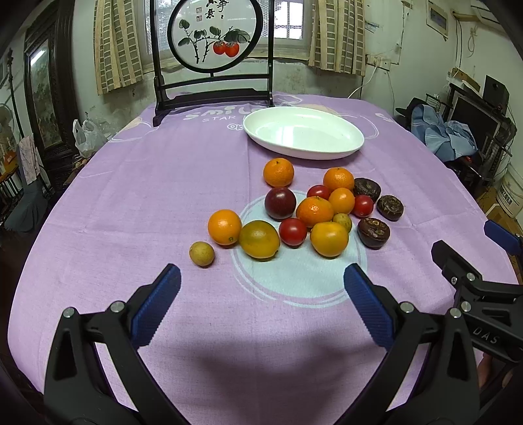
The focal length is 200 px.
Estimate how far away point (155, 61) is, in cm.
41.5
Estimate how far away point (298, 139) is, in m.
0.393
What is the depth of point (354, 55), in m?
0.754
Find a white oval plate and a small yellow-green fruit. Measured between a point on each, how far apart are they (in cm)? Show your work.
White oval plate: pixel (306, 133), depth ≈ 41.8 cm
Small yellow-green fruit: pixel (200, 251), depth ≈ 18.7 cm
Gap in the image plane ≈ 26.1 cm
Depth gap = 41.8 - 18.7 = 23.1 cm
Straight-line distance = √(gap in the image plane² + depth gap²) = √(26.1² + 23.1²) = 34.9 cm
